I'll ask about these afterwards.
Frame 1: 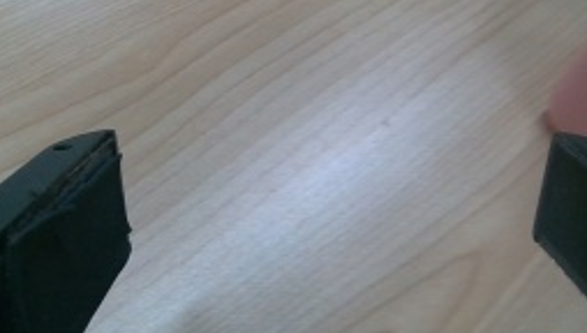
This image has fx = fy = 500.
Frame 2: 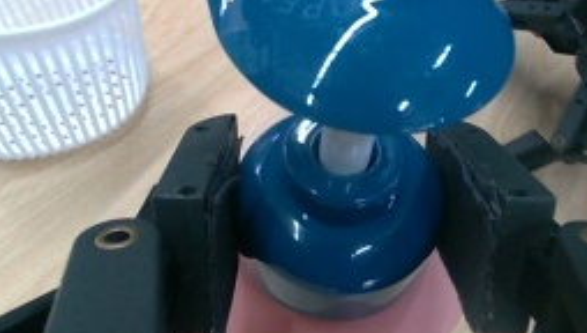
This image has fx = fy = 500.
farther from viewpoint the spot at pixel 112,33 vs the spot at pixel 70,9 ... spot at pixel 70,9
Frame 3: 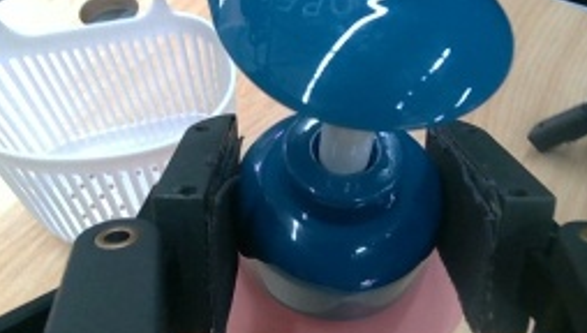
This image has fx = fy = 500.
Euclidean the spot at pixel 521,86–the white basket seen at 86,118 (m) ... 0.309
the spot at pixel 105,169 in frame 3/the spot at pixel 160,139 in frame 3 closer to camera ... spot at pixel 105,169 in frame 3
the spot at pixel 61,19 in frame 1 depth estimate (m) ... 0.189
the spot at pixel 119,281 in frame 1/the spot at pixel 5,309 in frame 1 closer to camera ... spot at pixel 5,309 in frame 1
